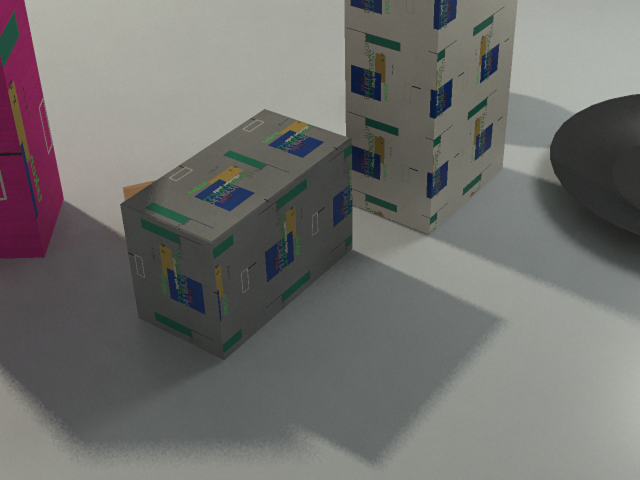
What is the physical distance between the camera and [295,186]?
1.842 feet

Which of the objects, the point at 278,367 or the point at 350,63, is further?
the point at 350,63

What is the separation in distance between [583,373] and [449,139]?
16.2cm

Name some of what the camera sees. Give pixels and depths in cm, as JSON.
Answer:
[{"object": "box", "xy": [240, 230], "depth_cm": 53.2}]

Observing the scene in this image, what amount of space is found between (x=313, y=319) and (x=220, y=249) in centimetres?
8.8

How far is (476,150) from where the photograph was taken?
0.663 metres

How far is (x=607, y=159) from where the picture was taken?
0.703 m

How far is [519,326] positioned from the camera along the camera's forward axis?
0.578 metres

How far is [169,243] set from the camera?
0.537 meters

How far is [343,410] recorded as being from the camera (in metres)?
0.530

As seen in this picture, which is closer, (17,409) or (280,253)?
(17,409)

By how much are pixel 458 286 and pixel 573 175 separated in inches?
4.88

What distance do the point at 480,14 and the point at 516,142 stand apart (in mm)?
152

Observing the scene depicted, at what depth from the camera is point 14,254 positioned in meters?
0.637

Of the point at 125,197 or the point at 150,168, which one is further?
the point at 150,168

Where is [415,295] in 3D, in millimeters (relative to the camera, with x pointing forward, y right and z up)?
(602, 54, -31)

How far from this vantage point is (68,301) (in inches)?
23.82

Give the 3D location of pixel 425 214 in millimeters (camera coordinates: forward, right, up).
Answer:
(642, 64, 15)
